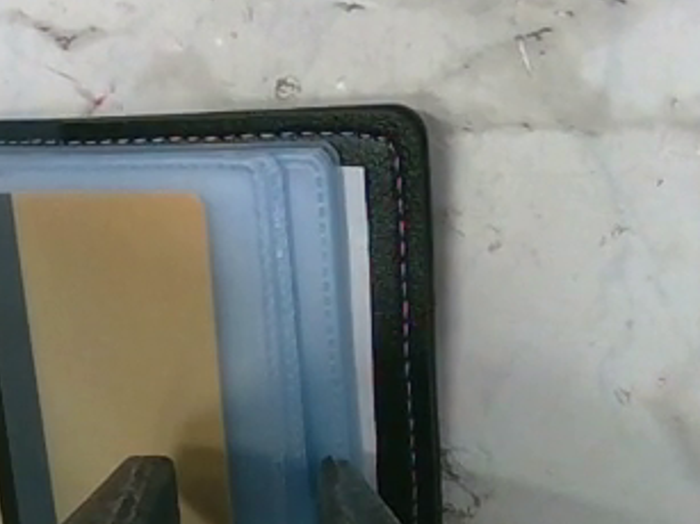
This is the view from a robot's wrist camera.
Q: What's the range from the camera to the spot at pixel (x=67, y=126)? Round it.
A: 16 cm, roughly.
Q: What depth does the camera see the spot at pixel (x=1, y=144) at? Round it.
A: Looks like 16 cm.
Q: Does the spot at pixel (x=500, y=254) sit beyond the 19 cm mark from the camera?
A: No.
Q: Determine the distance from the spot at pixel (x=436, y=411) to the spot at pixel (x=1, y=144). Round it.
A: About 8 cm, straight-line.
